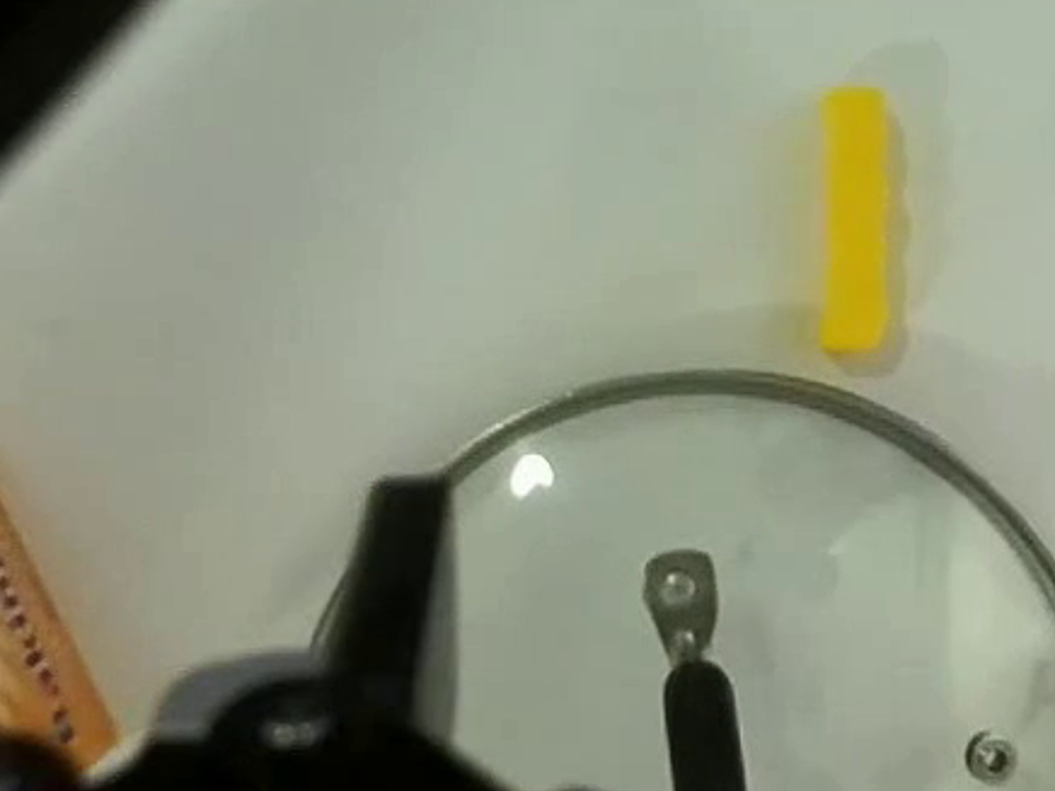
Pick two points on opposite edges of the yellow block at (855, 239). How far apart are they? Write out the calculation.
Physical span ≈ 5.4 cm
Endpoints: (855, 88), (855, 354)
Span in the image = 354 - 88 = 266 px
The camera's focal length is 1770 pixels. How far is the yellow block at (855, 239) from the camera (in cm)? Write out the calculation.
Depth = focal length * physical span / span in the image = 1770 * 5.4 / 266 = 35.9 cm
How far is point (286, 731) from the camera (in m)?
0.113
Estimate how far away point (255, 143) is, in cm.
36.8
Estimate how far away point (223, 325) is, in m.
0.369
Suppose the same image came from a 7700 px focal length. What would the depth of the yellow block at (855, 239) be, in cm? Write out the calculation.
Depth = focal length * physical span / span in the image = 7700 * 5.4 / 266 = 156.3 cm
